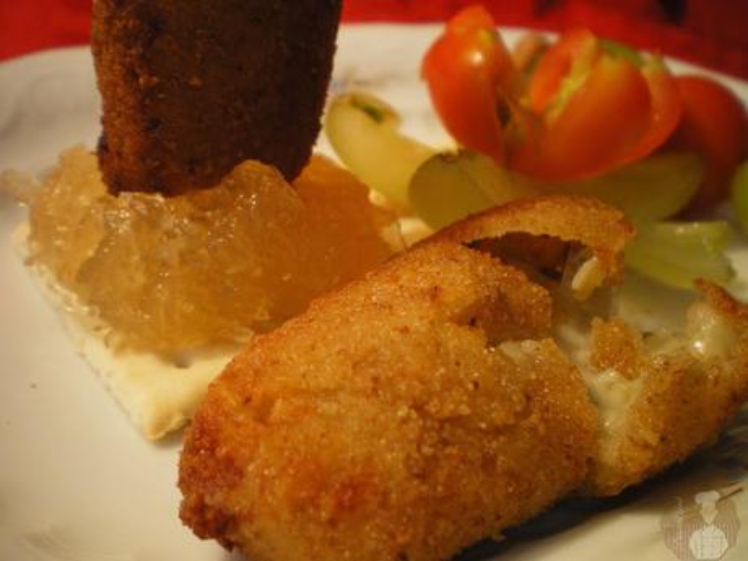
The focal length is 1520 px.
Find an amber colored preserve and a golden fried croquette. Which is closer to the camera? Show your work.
Amber colored preserve: pixel (202, 249), depth: about 18.7 cm
Golden fried croquette: pixel (391, 420), depth: about 15.3 cm
Compare the depths: 15.3 < 18.7
Answer: golden fried croquette
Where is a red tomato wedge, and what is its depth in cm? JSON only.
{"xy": [470, 80], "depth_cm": 23.8}
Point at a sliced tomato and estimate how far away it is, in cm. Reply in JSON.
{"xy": [553, 104], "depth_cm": 23.7}
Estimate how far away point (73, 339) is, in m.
0.19
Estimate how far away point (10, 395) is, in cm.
18.3
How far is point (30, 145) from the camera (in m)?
0.23
